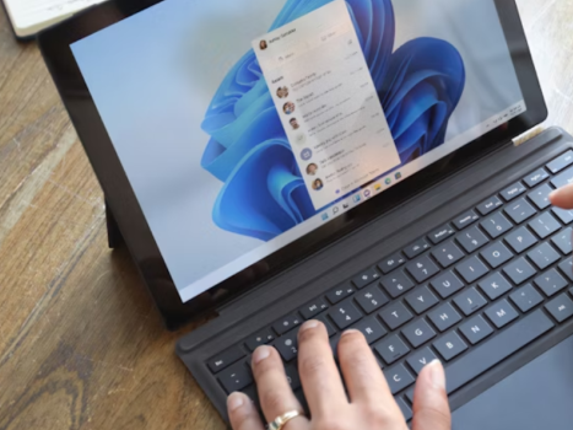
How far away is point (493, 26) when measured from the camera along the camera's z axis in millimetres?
817

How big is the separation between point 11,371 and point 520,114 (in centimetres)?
43

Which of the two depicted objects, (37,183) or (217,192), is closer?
(217,192)

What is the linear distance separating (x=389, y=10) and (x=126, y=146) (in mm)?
215

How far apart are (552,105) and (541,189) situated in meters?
0.11

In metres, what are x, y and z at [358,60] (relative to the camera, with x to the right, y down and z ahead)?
(0.05, -0.11, 0.78)

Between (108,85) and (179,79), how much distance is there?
0.16ft

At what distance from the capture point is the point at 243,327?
2.54 feet

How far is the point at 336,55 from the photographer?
0.77 m

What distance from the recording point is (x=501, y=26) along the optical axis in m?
0.82

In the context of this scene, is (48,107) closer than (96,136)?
No

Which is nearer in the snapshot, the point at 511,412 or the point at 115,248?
the point at 511,412

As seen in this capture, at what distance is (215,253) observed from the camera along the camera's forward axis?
0.78 m

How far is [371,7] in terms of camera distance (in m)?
0.77

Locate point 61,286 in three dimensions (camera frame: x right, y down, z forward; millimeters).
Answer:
(-166, 53, 826)

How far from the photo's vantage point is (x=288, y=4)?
2.46 ft

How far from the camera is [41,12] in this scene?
40.0 inches

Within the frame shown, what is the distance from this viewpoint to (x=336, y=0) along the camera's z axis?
2.49 feet

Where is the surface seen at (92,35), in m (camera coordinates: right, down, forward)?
(-0.12, -0.12, 0.70)

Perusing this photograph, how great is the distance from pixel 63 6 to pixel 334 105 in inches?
14.1

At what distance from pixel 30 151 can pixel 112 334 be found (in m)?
0.21
